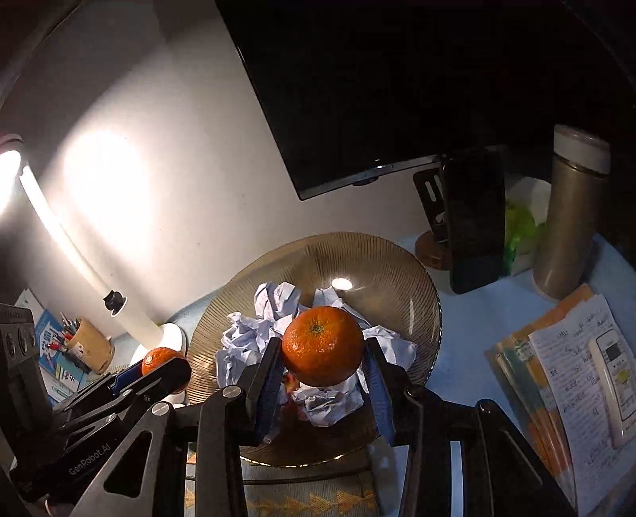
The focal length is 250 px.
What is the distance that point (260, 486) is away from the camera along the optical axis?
17.7 centimetres

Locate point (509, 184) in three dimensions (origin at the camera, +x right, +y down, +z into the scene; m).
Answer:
(0.252, -0.131, 0.237)

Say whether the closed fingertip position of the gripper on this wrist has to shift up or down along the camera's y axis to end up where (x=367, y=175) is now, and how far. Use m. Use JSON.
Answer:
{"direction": "up", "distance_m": 0.129}

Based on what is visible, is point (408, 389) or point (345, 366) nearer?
point (408, 389)

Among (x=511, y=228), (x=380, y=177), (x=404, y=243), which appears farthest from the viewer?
(x=404, y=243)

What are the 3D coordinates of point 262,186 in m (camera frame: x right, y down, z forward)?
(-0.077, -0.125, 0.298)

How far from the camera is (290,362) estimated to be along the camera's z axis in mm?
105

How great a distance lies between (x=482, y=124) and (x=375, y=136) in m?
0.109

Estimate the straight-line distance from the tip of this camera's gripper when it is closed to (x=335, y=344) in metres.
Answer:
0.030

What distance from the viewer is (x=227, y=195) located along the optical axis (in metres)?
0.297

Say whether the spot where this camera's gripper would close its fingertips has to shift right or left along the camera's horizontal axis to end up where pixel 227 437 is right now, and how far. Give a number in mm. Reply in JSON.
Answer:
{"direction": "left", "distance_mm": 27}

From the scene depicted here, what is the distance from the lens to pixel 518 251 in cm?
23.0

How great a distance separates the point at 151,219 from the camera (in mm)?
295

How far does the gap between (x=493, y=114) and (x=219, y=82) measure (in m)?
0.296

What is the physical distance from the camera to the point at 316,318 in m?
0.112

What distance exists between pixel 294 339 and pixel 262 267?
23.1cm

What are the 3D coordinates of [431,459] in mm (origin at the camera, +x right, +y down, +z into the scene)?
(28, 45, 45)

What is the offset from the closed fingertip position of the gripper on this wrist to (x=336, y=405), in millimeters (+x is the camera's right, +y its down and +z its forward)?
(12, 67, 58)

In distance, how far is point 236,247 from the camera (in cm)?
35.1

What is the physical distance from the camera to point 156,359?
139 millimetres

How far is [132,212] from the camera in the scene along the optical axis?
0.920ft

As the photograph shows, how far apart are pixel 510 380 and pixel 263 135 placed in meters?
0.376

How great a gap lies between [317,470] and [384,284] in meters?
0.208

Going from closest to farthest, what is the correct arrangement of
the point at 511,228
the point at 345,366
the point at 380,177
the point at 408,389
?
the point at 408,389 → the point at 345,366 → the point at 511,228 → the point at 380,177

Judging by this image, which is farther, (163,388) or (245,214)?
(245,214)

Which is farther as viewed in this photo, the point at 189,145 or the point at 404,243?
the point at 404,243

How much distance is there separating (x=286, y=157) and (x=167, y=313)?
15.64 inches
